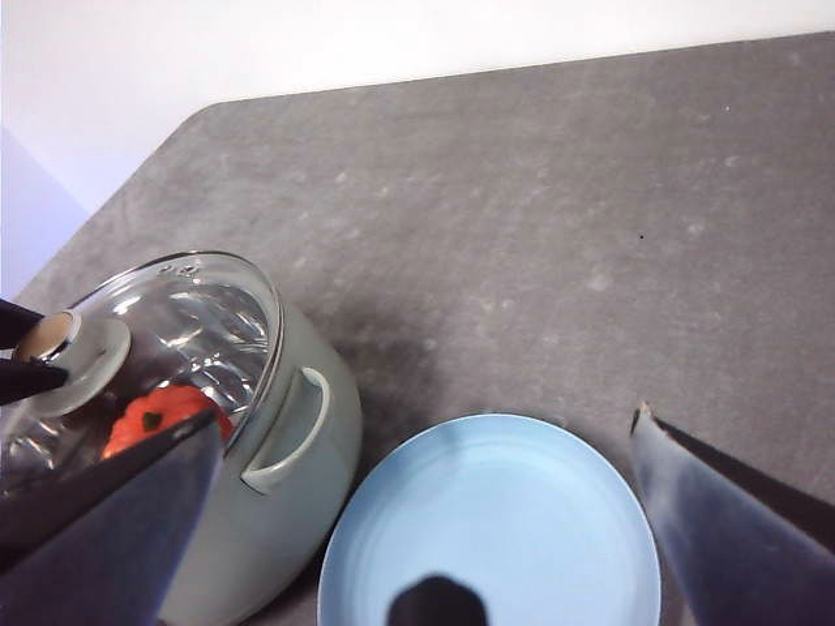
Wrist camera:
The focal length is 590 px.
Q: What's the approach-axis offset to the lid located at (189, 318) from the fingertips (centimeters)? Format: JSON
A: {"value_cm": 31.6}
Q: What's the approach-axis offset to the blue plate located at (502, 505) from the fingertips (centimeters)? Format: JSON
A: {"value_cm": 19.6}
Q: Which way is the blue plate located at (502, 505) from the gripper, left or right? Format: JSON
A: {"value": "right"}
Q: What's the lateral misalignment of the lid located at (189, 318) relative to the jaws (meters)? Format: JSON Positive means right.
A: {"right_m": -0.187}
